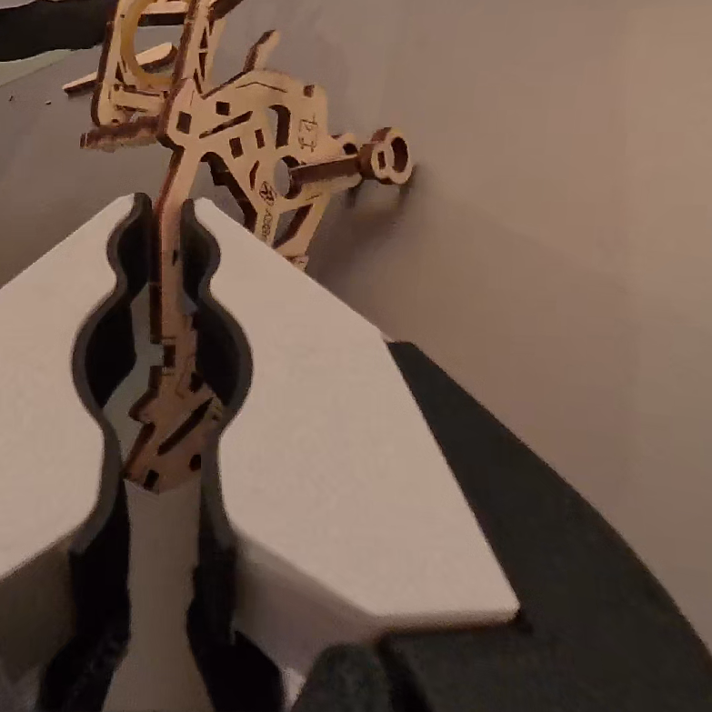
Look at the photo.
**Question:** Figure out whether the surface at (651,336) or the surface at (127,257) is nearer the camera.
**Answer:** the surface at (127,257)

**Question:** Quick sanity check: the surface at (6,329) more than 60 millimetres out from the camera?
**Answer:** yep

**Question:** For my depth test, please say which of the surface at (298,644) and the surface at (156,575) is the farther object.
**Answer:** the surface at (156,575)

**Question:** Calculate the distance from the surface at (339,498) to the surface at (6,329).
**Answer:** 47 millimetres

